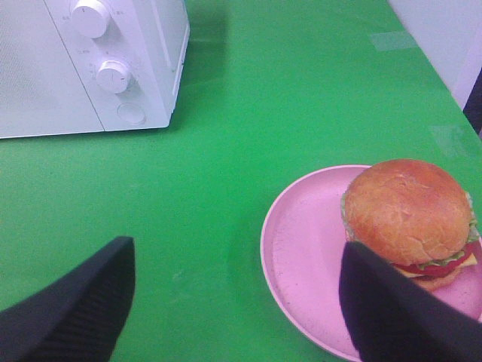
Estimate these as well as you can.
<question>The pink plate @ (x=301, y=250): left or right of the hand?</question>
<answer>Pretty sure it's right.</answer>
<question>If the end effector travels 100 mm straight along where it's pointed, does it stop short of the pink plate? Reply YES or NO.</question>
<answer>YES.</answer>
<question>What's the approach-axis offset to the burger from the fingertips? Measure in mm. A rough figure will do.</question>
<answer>About 164 mm.</answer>
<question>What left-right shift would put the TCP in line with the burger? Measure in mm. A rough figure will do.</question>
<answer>134 mm right.</answer>
